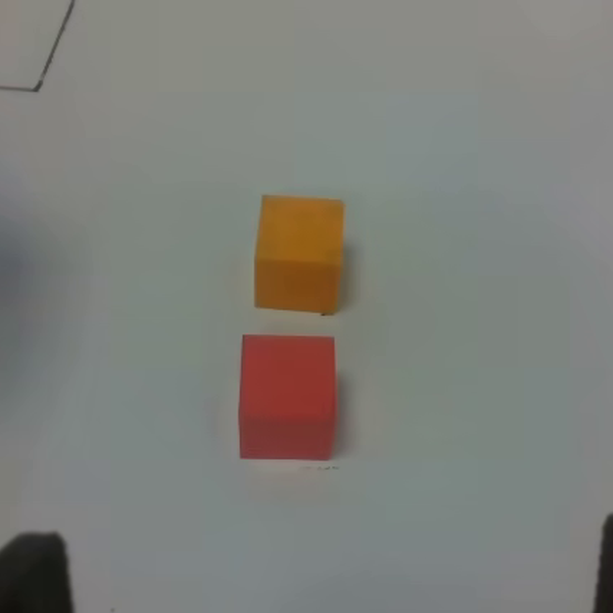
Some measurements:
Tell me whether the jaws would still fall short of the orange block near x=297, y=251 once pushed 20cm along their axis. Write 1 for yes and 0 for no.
1
